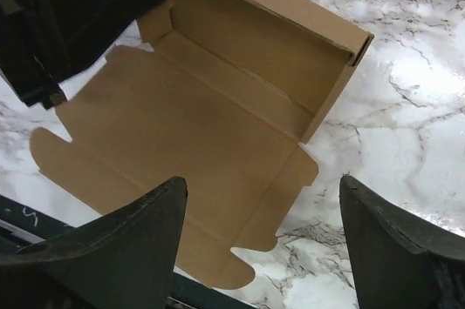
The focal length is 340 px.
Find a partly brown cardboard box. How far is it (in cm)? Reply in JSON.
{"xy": [249, 67], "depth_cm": 24.1}
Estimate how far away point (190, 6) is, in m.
0.221
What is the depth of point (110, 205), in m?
0.214
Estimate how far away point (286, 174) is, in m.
0.233
